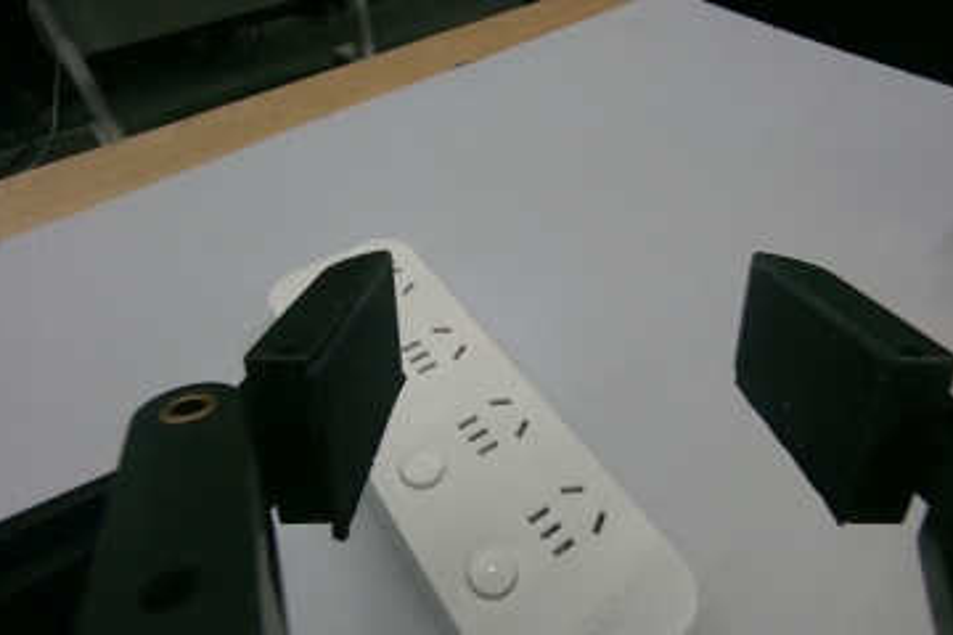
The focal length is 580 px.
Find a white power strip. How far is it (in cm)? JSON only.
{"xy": [544, 559], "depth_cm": 17.4}
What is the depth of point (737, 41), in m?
0.527
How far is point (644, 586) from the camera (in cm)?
17.0
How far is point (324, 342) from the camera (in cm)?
7.8
